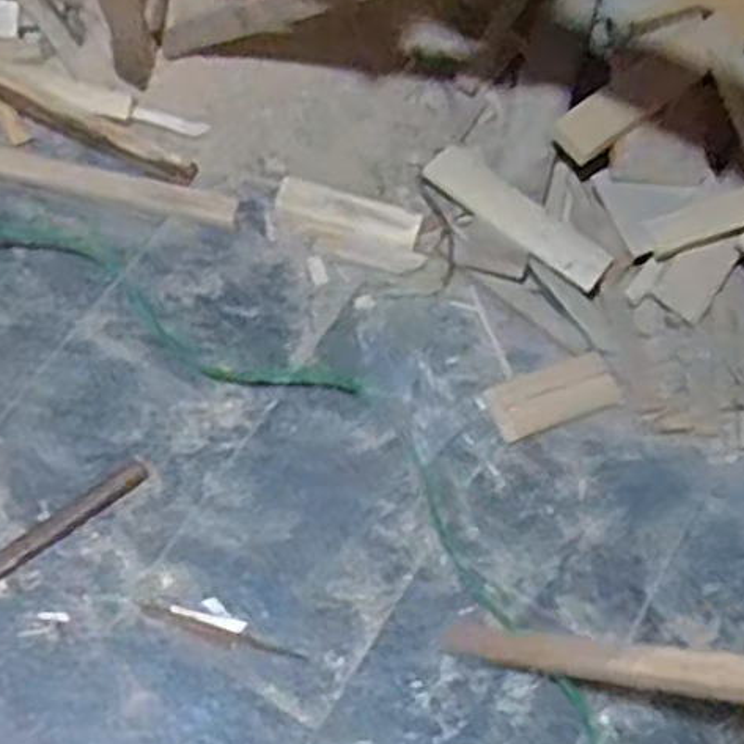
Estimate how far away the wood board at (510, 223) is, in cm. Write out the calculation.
Edge pixels: (433, 157), (600, 281)
Physical span: about 31.9 cm
Span in pixels = sqrt((600 - 433)^2 + (281 - 157)^2) = 208 px
Focal length: about 1030 px
Distance = focal length * physical span / span in pixels = 1030 * 31.9 / 208 = 158.0 cm
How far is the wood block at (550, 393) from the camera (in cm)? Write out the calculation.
Edge pixels: (489, 419), (610, 372)
Physical span: about 19.5 cm
Span in pixels = sqrt((610 - 489)^2 + (419 - 372)^2) = 130 px
Distance = focal length * physical span / span in pixels = 1030 * 19.5 / 130 = 154.5 cm
